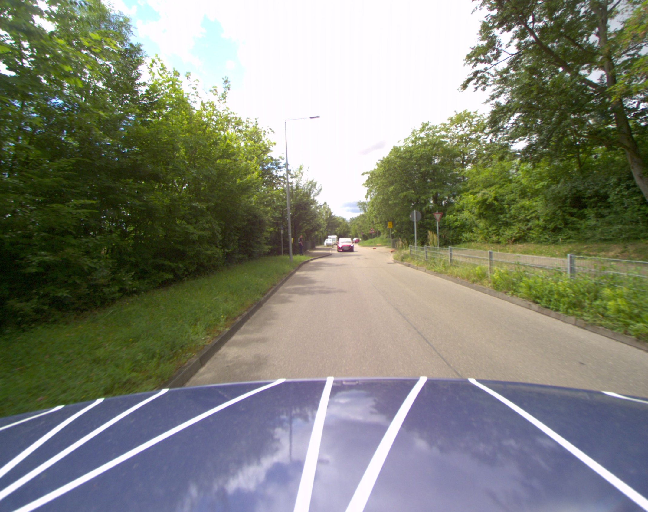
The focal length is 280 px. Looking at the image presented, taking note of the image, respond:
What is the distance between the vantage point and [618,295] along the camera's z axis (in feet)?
14.1

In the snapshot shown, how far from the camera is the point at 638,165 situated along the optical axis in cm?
1001

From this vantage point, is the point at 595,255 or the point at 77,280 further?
the point at 595,255

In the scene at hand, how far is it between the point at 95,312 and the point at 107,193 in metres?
2.45

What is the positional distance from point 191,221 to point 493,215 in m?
18.2

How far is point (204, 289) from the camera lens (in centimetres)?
763

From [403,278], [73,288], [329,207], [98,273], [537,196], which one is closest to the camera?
[73,288]

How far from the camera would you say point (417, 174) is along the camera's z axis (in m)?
29.1

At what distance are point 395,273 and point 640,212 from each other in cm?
1013

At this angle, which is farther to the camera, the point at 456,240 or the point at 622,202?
the point at 456,240

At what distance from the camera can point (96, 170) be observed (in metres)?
5.08

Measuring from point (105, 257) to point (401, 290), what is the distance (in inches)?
297

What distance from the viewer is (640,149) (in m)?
11.2

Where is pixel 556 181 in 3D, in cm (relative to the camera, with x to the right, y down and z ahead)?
(1317, -424, 1497)

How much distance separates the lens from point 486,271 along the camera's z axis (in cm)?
789

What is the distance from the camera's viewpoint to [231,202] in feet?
39.5

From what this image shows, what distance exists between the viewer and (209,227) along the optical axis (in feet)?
29.8

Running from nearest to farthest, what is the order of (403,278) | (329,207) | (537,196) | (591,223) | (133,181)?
(133,181), (403,278), (591,223), (537,196), (329,207)

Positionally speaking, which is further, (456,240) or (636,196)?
(456,240)

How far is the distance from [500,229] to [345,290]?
14673 mm

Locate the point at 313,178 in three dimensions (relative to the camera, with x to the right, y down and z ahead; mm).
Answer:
(-985, -7483, 26350)

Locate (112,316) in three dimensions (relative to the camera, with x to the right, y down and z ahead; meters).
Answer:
(-3.88, 1.09, 5.25)

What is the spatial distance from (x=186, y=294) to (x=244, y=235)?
782 centimetres
